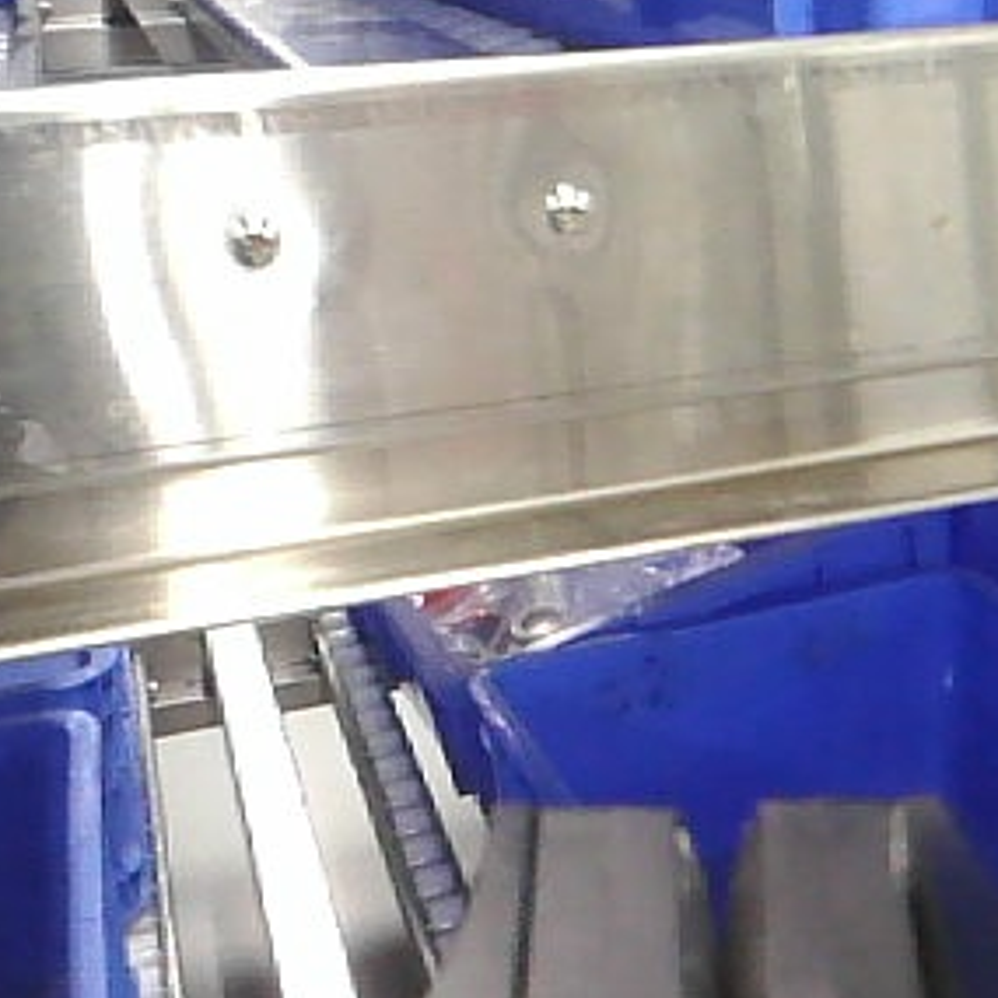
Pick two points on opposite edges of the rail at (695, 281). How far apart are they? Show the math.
Physical size ≈ 9.8 cm
Endpoints: (677, 52), (715, 534)
Size in the image = √((715 - 677)² + (534 - 52)²) = 483 px
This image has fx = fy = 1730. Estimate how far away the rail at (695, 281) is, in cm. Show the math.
Depth = focal length × physical size / size in the image = 1730 × 9.8 / 483 = 35.1 cm
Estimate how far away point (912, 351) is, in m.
0.363
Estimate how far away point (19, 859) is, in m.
0.891
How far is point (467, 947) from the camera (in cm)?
10.3
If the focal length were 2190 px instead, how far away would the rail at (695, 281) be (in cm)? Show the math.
Depth = focal length × physical size / size in the image = 2190 × 9.8 / 483 = 44.4 cm
